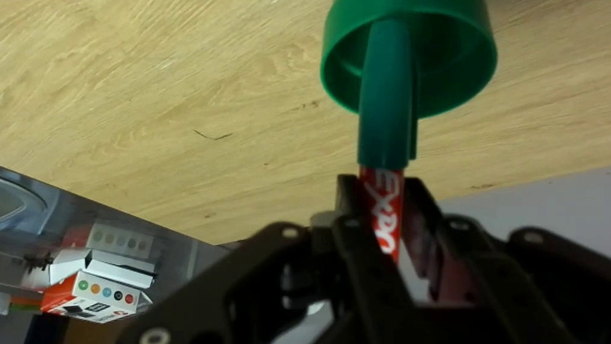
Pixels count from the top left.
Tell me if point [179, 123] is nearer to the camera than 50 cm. Yes.
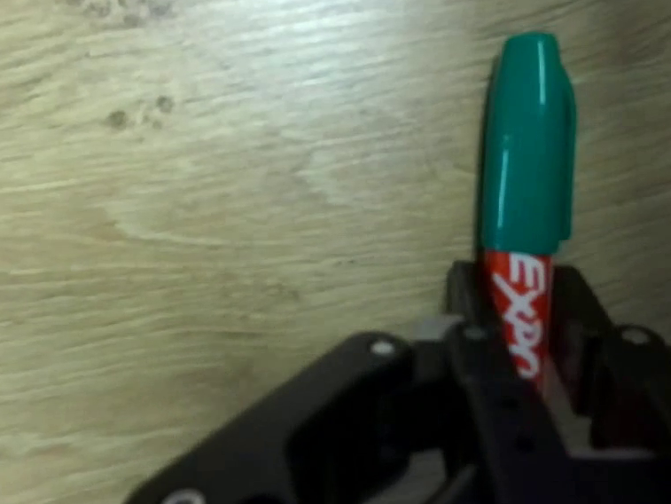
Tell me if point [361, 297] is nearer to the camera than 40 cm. Yes.
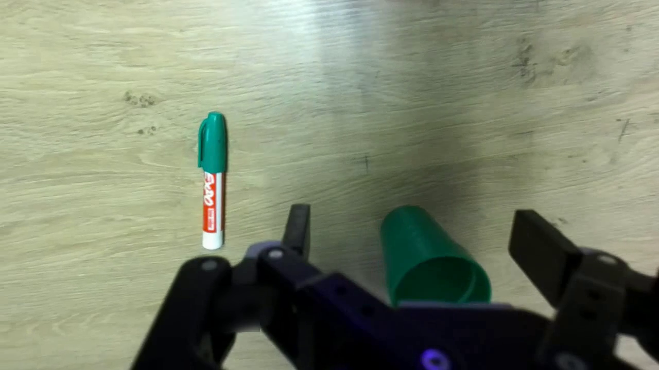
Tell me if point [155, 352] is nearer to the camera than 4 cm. No.
